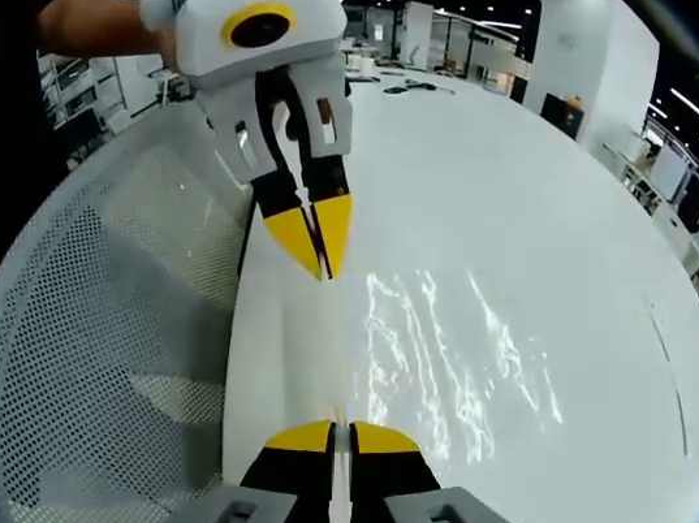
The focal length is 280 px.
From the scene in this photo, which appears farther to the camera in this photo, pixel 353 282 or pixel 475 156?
pixel 475 156

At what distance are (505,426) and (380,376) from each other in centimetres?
10.9

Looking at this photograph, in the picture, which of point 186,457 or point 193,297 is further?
point 193,297

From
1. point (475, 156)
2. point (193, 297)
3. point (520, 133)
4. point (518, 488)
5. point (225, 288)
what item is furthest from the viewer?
point (520, 133)

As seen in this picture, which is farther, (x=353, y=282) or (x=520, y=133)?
(x=520, y=133)

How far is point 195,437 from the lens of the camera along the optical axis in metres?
0.138

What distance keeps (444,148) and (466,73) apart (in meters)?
5.930

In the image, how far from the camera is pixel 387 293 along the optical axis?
23.2 centimetres

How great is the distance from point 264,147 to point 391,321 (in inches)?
6.17

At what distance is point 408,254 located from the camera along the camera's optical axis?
266 mm

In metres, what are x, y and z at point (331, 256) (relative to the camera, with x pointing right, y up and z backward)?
(-0.011, 0.003, -0.159)

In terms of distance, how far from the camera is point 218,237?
0.840ft

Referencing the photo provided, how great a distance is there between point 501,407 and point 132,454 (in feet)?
0.841

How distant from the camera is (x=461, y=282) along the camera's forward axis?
0.246m

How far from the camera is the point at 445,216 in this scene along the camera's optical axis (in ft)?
1.027

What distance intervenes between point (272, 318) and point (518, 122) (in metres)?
1.041

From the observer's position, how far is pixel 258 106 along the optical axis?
0.419 feet

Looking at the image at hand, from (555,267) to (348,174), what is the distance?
29.7 cm

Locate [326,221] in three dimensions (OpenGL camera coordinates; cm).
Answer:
(-1.3, 2.2, -15.3)

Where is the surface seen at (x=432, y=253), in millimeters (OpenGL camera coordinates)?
(84, 10, -269)

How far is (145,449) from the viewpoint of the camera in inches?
3.92

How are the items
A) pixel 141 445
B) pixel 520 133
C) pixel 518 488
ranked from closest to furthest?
pixel 141 445 → pixel 518 488 → pixel 520 133

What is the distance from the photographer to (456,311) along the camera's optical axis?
0.224 m
